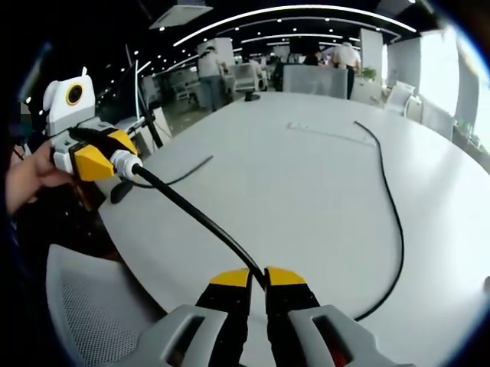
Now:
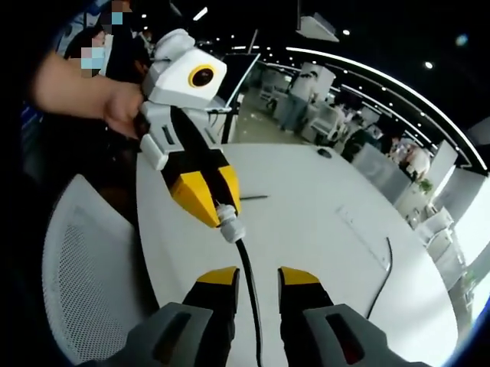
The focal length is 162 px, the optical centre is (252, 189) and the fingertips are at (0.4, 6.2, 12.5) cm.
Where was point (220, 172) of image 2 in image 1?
[109, 136]
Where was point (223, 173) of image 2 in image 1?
[113, 136]
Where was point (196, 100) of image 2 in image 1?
[82, 112]
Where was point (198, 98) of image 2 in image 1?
[83, 109]
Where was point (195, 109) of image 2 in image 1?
[87, 120]
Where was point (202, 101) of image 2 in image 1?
[87, 109]
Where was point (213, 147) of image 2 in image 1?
[103, 128]
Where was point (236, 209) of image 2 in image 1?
[130, 151]
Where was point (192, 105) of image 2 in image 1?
[82, 118]
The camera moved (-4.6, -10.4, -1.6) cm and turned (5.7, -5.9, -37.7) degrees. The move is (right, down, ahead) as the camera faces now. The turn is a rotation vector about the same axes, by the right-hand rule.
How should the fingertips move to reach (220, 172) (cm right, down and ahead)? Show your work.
Match in image 1: (109, 136)
Lens distortion: too large to triangulate
Depth: about 14.2 cm
Right of the camera = (x - centre x) * depth / focal length = (220 - 252) * 14.2 / 162 = -2.8 cm
Down from the camera = (y - centre y) * depth / focal length = (172 - 189) * 14.2 / 162 = -1.5 cm
Offset = (right, down, depth) - fingertips = (-2.8, -1.5, 14.2) - (0.4, 6.2, 12.5) = (-3.2, -7.7, 1.7) cm
Between the fingers? no
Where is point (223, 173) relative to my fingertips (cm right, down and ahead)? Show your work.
Match in image 1: (113, 136)
Lens distortion: too large to triangulate
Depth: about 14.5 cm
Right of the camera = (x - centre x) * depth / focal length = (223 - 252) * 14.5 / 162 = -2.6 cm
Down from the camera = (y - centre y) * depth / focal length = (173 - 189) * 14.5 / 162 = -1.4 cm
Offset = (right, down, depth) - fingertips = (-2.6, -1.4, 14.5) - (0.4, 6.2, 12.5) = (-3.0, -7.6, 2.0) cm
Between the fingers? no
